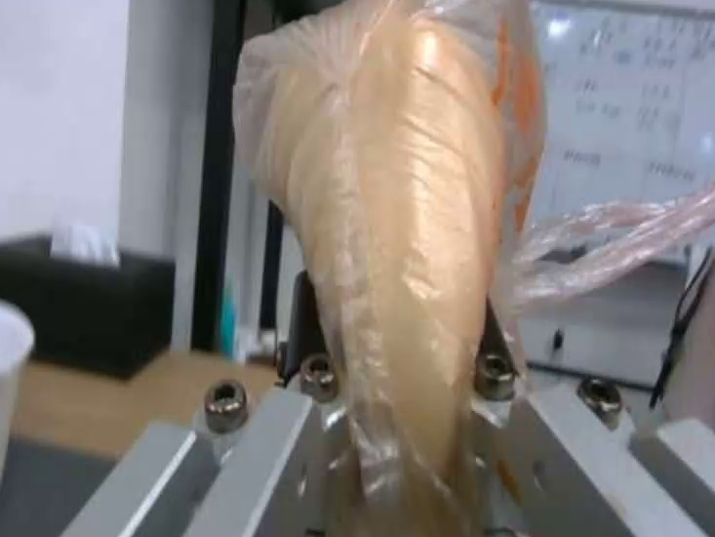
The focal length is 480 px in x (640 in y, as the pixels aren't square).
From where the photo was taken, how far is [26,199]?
0.663 meters

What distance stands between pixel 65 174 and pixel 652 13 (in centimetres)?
282.5

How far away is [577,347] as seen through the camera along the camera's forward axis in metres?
2.918

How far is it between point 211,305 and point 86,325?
0.276 m

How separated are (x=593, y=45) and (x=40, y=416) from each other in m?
2.793

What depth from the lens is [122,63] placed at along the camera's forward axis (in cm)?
63.3

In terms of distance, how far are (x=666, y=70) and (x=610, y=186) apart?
51.8cm

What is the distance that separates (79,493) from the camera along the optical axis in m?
0.349

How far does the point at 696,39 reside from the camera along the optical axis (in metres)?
2.512

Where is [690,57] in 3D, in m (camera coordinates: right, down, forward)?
(1.734, -0.828, 2.527)

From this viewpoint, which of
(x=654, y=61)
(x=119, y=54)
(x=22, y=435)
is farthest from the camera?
(x=654, y=61)

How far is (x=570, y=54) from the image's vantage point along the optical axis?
8.377 feet

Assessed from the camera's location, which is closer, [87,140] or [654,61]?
[87,140]

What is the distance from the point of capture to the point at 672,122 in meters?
2.577

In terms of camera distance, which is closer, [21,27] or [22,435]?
[22,435]

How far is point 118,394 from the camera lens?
0.485 metres

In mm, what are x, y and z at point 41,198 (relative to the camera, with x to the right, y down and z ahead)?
(-455, -76, 662)
